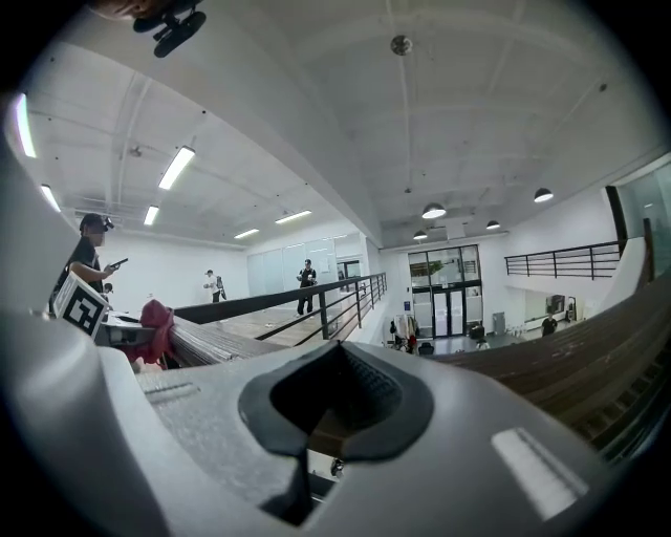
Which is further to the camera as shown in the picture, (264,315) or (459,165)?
(264,315)

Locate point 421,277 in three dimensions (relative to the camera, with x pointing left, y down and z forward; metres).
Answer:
(-3.744, 0.563, 6.919)

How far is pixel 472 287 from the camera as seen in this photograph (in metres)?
6.14

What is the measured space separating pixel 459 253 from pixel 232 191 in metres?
9.06

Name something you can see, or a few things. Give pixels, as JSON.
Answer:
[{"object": "handrail", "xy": [587, 362]}, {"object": "cloth", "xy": [156, 320]}]

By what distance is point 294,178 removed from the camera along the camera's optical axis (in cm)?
363.6

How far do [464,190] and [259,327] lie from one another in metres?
7.18

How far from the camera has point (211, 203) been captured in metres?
3.86

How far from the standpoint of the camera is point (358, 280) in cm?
268.8

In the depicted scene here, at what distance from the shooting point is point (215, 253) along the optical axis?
5.15m

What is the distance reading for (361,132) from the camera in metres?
2.44

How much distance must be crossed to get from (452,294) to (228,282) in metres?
9.79

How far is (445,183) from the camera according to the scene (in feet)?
12.81

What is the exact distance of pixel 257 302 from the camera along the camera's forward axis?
2.600 ft

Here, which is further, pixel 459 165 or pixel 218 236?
pixel 218 236

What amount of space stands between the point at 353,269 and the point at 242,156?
6523mm

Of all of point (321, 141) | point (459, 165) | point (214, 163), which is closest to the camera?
point (321, 141)

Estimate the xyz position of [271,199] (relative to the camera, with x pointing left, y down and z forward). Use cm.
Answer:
(218.1, -202.1, 442.2)
